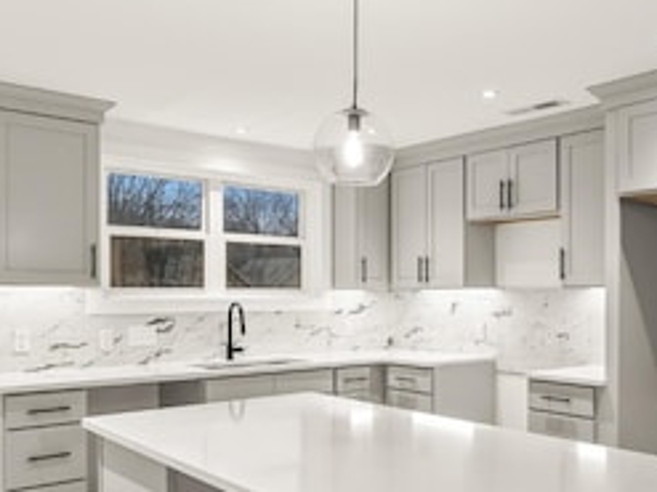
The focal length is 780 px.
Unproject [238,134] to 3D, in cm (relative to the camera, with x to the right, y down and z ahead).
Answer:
(-56, -71, 530)

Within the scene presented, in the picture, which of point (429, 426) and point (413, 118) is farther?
point (413, 118)

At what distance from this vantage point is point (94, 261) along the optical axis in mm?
4500

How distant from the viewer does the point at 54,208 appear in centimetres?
438

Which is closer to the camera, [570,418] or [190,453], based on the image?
[190,453]

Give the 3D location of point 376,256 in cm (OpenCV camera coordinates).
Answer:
(38, 9, 575)

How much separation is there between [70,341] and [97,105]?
54.1 inches

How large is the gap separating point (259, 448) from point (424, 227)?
342cm

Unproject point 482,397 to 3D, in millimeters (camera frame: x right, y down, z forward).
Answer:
(1079, 1055, 5234)

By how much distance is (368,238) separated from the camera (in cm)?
573

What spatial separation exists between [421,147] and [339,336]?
151 centimetres

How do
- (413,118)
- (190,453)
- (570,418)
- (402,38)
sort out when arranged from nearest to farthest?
1. (190,453)
2. (402,38)
3. (570,418)
4. (413,118)

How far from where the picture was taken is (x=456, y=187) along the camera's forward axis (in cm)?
525

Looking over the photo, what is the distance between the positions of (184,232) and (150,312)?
0.59m

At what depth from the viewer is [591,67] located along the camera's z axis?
364 cm

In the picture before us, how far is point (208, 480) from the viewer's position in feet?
6.54

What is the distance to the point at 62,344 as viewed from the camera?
15.5 feet

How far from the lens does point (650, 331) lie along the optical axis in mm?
4042

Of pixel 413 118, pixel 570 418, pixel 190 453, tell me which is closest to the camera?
pixel 190 453

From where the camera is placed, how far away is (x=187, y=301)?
17.1 feet

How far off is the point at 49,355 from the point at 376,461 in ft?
10.2

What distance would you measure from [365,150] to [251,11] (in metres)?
1.00

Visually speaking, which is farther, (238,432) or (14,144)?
(14,144)
